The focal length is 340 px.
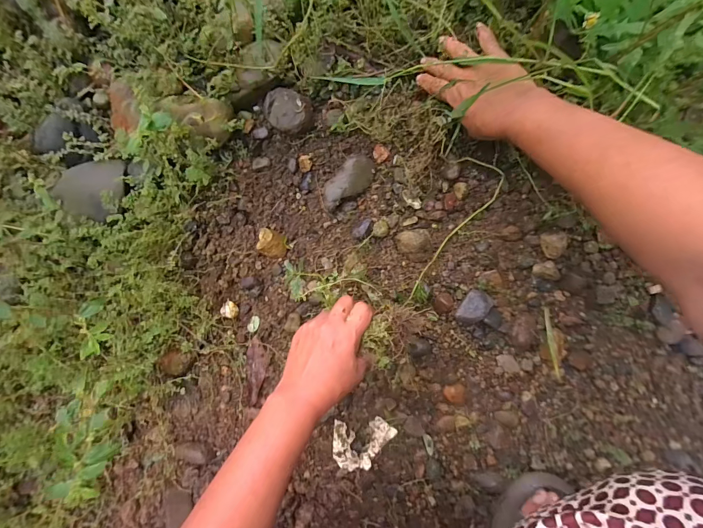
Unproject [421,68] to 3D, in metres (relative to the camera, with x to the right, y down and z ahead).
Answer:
(0.093, -0.260, 0.453)

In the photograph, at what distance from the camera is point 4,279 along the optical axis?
1.766 ft

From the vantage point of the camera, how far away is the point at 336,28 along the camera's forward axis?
1.562 ft

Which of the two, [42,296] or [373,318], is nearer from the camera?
[373,318]

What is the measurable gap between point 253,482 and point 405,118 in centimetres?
46.6

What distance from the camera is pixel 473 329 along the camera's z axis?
18.68 inches

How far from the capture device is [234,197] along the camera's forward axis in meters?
0.525

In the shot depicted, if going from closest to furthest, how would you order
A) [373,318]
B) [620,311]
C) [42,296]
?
[373,318] < [620,311] < [42,296]

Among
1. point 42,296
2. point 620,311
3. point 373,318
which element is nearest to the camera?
point 373,318

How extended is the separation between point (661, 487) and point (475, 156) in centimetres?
39.9

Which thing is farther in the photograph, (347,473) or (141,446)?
(141,446)

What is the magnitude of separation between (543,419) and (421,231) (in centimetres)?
30.8

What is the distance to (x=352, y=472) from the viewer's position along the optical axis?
490mm

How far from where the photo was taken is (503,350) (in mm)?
474

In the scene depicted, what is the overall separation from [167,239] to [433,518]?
558 millimetres

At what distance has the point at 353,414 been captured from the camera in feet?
1.626

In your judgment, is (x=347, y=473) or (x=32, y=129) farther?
(x=32, y=129)

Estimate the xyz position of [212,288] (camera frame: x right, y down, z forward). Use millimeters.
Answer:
(-216, 38, 530)

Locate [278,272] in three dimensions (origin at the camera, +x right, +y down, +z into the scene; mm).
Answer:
(-110, 12, 513)

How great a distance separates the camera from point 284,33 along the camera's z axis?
0.491 m

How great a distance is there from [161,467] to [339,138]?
0.576 meters

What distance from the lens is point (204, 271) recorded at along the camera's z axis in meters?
0.529

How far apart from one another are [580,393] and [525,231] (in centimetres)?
23.3
